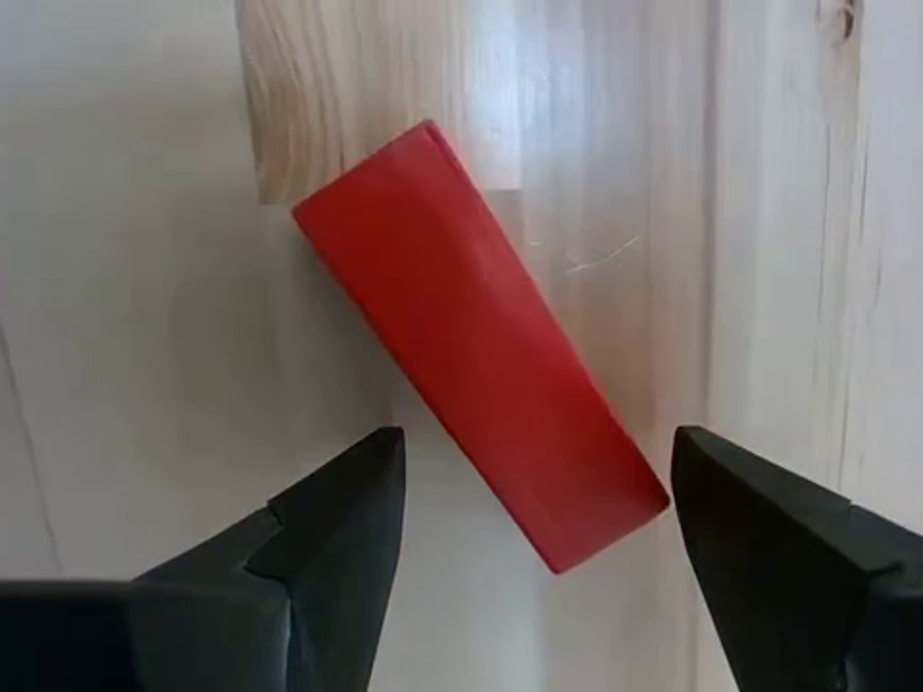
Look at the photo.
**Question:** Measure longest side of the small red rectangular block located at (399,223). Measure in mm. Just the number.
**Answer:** 70

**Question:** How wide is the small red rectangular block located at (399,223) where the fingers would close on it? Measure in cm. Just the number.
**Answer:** 2.2

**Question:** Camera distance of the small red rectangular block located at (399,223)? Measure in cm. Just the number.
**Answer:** 8.8

